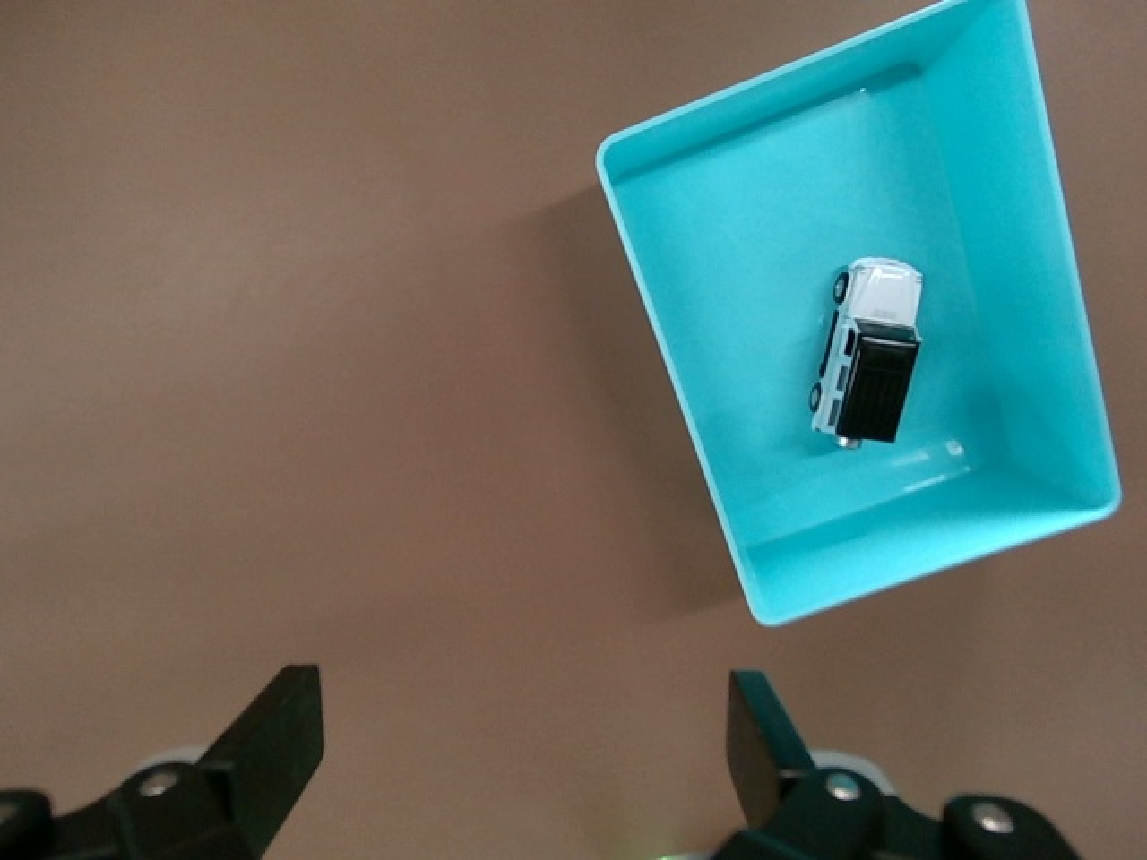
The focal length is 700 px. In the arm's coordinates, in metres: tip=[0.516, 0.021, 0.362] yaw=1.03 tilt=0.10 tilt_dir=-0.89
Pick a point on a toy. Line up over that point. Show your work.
Toy: at (857, 395)
Spot straight below the gripper: (575, 408)
Gap right in the image: about 0.191 m
Gap up in the image: about 0.019 m
Image right, in the arm's axes = (cos(yaw), sin(yaw)) = (cos(1.03), sin(1.03)) = (0.515, 0.857)
Image up, in the arm's axes = (-sin(yaw), cos(yaw)) = (-0.857, 0.515)
Move = gap right * image right + gap up * image up = 0.191 * (0.515, 0.857) + 0.019 * (-0.857, 0.515) = (0.082, 0.173) m
Goal = tip + move = (0.516, 0.021) + (0.082, 0.173) = (0.598, 0.194) m
Length of the move = sqrt(0.082^2 + 0.173^2) = 0.191 m
Lined up to begin with (within 0.02 m)? 0.191 >= 0.02, so no
